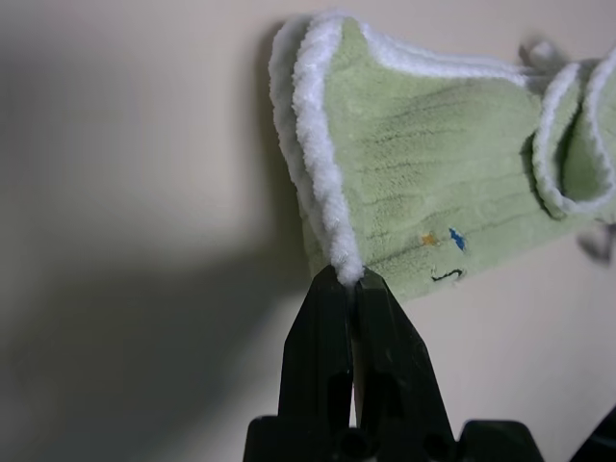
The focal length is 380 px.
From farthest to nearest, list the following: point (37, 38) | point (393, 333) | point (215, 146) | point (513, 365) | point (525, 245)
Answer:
point (513, 365) → point (525, 245) → point (215, 146) → point (37, 38) → point (393, 333)

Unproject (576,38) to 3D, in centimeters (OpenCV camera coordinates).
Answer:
(23.6, -17.5, 33.3)

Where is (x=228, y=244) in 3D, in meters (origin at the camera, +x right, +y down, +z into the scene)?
(-0.030, 0.003, 0.141)

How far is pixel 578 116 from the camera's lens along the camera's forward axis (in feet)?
0.767

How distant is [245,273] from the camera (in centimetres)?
14.5

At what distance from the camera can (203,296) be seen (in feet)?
0.443

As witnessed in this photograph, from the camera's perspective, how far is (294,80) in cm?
12.4

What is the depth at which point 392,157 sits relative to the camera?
0.150 m

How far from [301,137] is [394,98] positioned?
0.055 meters

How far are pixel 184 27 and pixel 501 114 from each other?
0.495ft

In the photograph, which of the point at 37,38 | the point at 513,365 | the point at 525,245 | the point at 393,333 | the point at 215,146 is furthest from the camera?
the point at 513,365

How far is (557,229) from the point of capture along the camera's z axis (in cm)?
23.7

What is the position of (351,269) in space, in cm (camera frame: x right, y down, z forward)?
(1.2, 1.0, 10.8)

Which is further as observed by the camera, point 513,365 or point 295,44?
point 513,365

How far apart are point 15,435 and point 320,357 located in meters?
0.092

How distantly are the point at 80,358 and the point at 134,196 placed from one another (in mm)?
51

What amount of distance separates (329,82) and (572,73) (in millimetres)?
186

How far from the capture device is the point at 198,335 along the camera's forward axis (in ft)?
0.440

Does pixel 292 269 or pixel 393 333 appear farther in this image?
pixel 292 269

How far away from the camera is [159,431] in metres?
0.126

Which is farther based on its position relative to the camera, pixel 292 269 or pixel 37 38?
pixel 292 269

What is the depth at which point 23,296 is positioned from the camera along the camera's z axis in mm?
105

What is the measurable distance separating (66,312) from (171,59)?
88 millimetres
